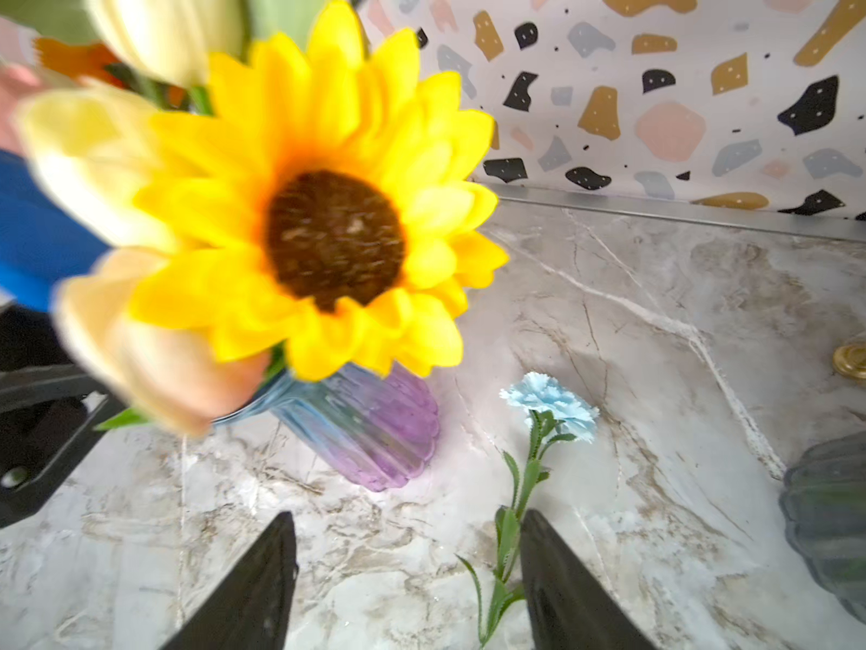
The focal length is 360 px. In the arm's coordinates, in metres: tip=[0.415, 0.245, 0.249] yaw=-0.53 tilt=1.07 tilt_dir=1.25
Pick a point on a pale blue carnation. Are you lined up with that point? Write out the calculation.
Pale blue carnation: pixel (551, 399)
Where the gripper would land if it went straight down: (514, 558)
Offset right in the picture ≈ 0.047 m
Offset up in the picture ≈ 0.095 m
Picture right, in the arm's axes = (cos(yaw), sin(yaw)) = (cos(-0.53), sin(-0.53)) = (0.863, -0.506)
Picture up, in the arm's axes = (-sin(yaw), cos(yaw)) = (0.506, 0.863)
Move = offset right × picture right + offset up × picture up = 0.047 × (0.863, -0.506) + 0.095 × (0.506, 0.863) = (0.089, 0.058) m
Goal = tip + move = (0.415, 0.245) + (0.089, 0.058) = (0.504, 0.303) m
Length of the move = √(0.089² + 0.058²) = 0.106 m
Lined up (within 0.02 m)? 0.106 ≥ 0.02, so no
